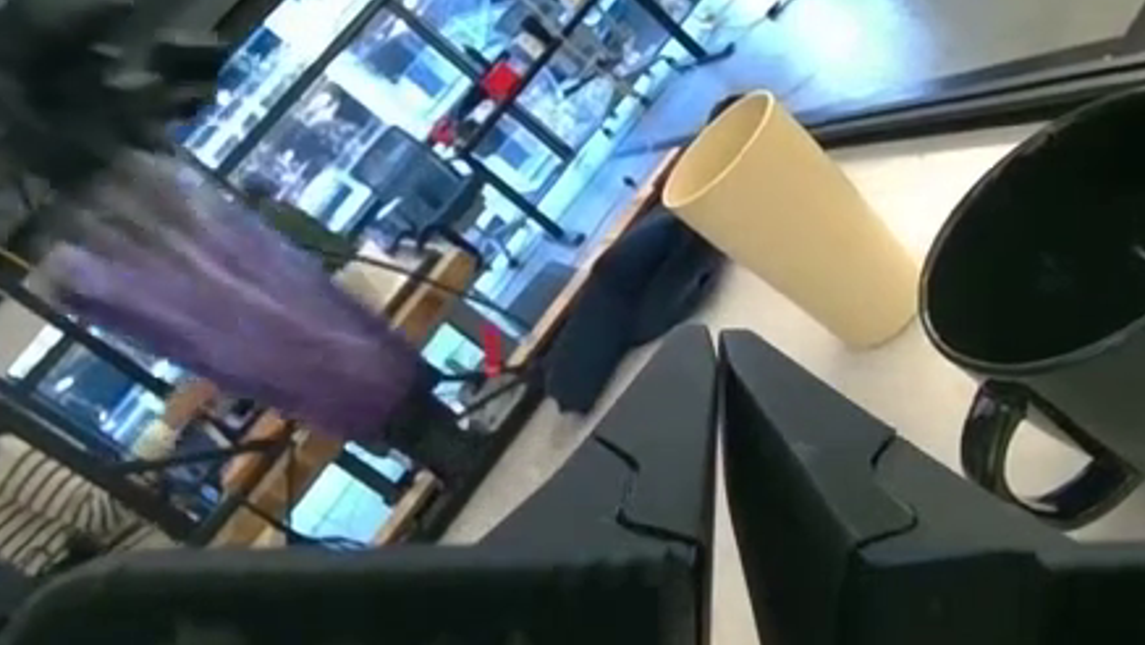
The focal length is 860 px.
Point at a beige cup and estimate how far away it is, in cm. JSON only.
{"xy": [758, 192], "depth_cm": 40.6}
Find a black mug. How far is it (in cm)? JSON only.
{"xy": [1138, 289], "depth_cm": 29.5}
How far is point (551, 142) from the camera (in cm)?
449.9
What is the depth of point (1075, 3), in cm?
244.5
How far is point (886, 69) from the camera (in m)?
3.159
